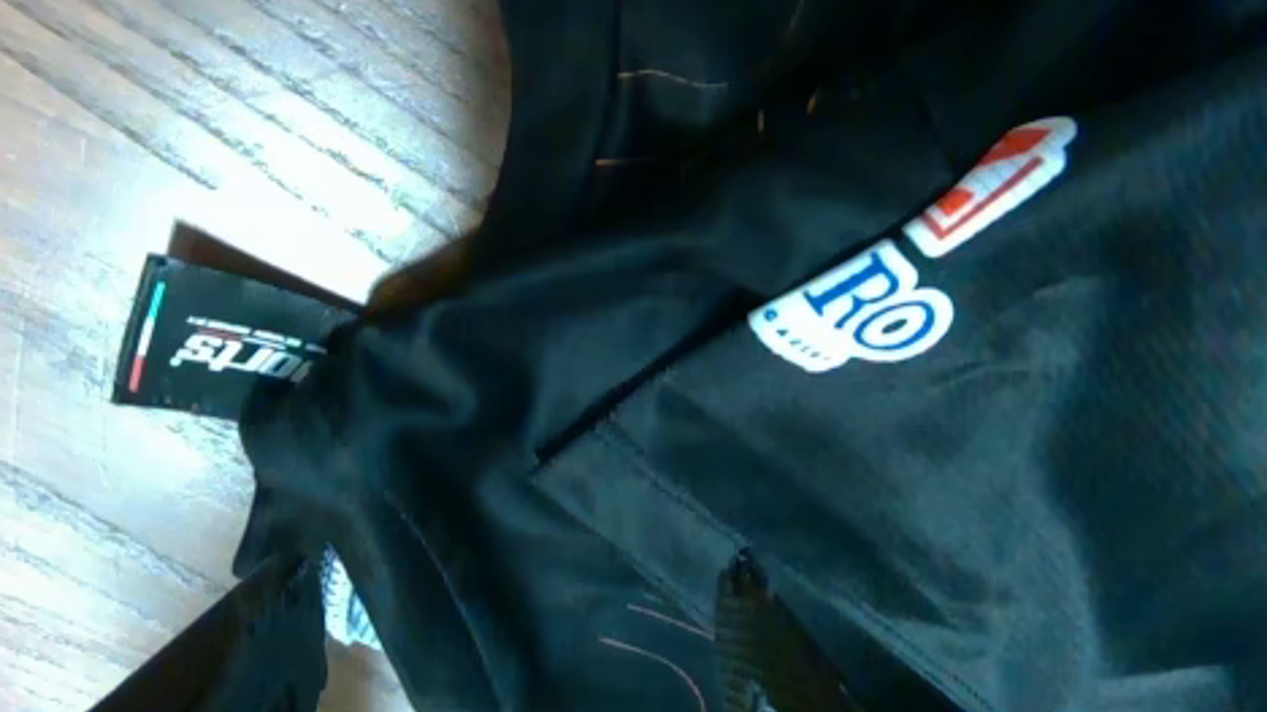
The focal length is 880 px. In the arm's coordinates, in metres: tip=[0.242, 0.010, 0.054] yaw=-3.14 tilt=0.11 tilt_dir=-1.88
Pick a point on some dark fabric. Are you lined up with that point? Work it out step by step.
Dark fabric: at (1051, 510)
Where the gripper would land: (504, 354)
Gap right in the picture ~ 0.094 m
Gap up in the picture ~ -0.022 m
Picture right, in the arm's axes = (cos(yaw), sin(yaw)) = (cos(-3.14), sin(-3.14)) = (-1.000, -0.002)
Picture up, in the arm's axes = (-sin(yaw), cos(yaw)) = (0.002, -1.000)
Move = gap right * picture right + gap up * picture up = 0.094 * (-1.000, -0.002) + (-0.022) * (0.002, -1.000) = (-0.094, 0.022) m
New position = tip + move = (0.242, 0.010) + (-0.094, 0.022) = (0.148, 0.032) m
Distance to move = sqrt((-0.094)**2 + 0.022**2) = 0.097 m
Lined up (within 0.02 m)? 0.097 >= 0.02, so no
